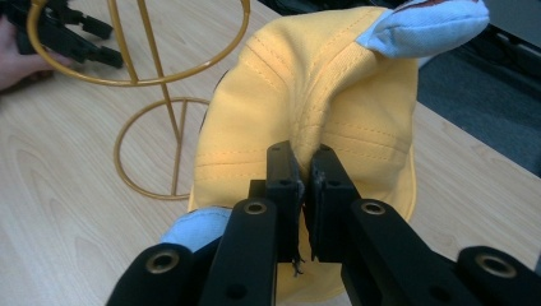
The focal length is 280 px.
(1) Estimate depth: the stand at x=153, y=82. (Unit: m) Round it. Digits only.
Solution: 0.18
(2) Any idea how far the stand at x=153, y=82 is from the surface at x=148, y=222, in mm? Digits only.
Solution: 184
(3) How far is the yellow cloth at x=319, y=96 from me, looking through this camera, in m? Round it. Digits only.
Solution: 0.10
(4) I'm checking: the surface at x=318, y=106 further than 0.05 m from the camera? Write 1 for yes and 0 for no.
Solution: 1
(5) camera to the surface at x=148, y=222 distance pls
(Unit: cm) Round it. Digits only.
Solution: 30
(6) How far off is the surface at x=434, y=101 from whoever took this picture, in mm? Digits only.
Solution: 1352
